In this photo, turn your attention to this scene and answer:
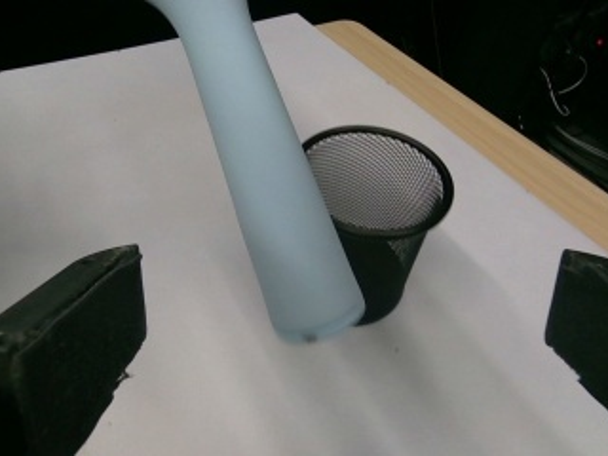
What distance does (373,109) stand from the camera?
436mm

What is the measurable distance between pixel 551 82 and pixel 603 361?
163.6cm

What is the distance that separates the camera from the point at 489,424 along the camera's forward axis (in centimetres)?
23.8

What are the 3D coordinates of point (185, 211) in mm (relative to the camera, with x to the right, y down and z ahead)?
(-95, -13, 331)

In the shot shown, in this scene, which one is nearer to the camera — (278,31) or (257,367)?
(257,367)

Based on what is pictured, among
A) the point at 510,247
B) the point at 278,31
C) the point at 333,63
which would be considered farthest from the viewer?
the point at 278,31

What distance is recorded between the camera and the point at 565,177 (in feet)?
1.355

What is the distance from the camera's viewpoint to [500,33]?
1225 mm

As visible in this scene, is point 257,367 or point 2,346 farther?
point 257,367

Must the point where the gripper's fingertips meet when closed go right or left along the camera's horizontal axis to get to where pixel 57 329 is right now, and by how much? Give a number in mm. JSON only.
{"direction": "left", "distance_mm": 46}

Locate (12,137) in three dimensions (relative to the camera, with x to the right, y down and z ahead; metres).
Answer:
(-0.269, -0.083, 0.377)

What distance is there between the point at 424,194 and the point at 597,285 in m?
0.177

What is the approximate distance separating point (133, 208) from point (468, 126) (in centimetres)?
35.8

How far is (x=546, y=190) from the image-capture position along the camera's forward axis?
39.6 cm

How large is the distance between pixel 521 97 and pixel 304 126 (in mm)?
1232

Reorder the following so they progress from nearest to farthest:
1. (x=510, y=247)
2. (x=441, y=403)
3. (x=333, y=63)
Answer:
(x=441, y=403), (x=510, y=247), (x=333, y=63)

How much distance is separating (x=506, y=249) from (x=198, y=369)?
0.799ft

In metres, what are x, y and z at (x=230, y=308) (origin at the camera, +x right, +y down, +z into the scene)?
(-0.049, 0.054, 0.278)

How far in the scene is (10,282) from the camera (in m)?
0.282

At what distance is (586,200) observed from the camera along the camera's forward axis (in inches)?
15.42

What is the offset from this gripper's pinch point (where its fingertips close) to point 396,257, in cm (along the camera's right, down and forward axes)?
(4.0, 0.9, 10.7)

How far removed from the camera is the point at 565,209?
0.381 m

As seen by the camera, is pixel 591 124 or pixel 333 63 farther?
pixel 591 124

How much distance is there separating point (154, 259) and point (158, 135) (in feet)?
0.479

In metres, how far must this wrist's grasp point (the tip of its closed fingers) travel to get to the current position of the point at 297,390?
0.162

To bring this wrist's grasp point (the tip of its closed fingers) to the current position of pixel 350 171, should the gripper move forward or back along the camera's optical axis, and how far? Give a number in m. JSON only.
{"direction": "forward", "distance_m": 0.154}

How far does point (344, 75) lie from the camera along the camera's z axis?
0.480 m
